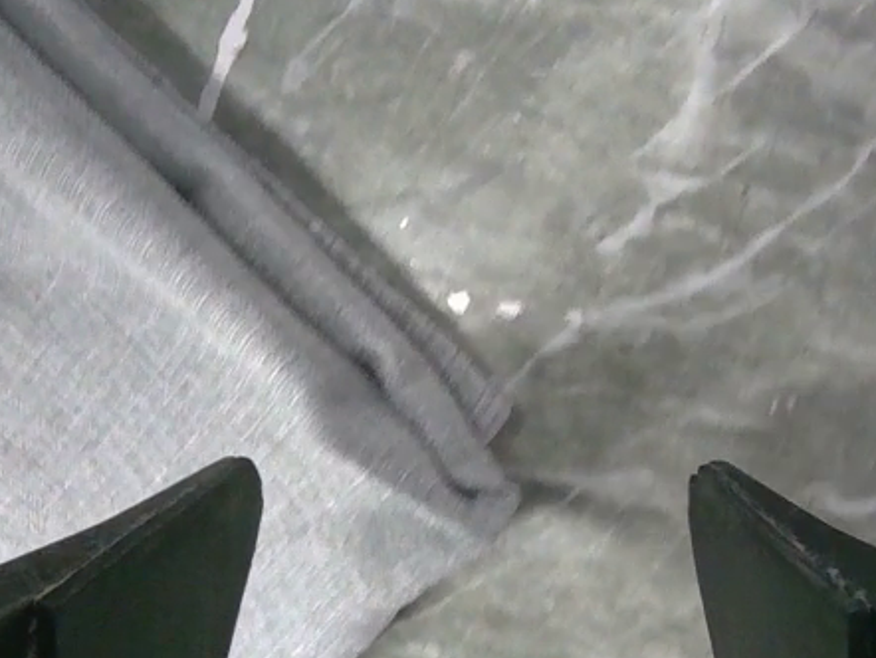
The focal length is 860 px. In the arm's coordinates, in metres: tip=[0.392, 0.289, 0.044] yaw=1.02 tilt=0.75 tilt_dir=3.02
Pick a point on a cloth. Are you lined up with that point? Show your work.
Cloth: pixel (10, 304)
Spot straight below the gripper: (530, 435)
Offset right in the image ~ -0.136 m
Offset up in the image ~ 0.022 m
Image right, in the arm's axes = (cos(yaw), sin(yaw)) = (cos(1.02), sin(1.02)) = (0.523, 0.852)
Image up, in the arm's axes = (-sin(yaw), cos(yaw)) = (-0.852, 0.523)
Move = offset right * image right + offset up * image up = -0.136 * (0.523, 0.852) + 0.022 * (-0.852, 0.523) = (-0.090, -0.104) m
Target = tip + move = (0.392, 0.289) + (-0.090, -0.104) = (0.302, 0.185) m
Distance to move = sqrt((-0.090)**2 + (-0.104)**2) = 0.138 m
Lined up (within 0.02 m)? 0.138 >= 0.02, so no
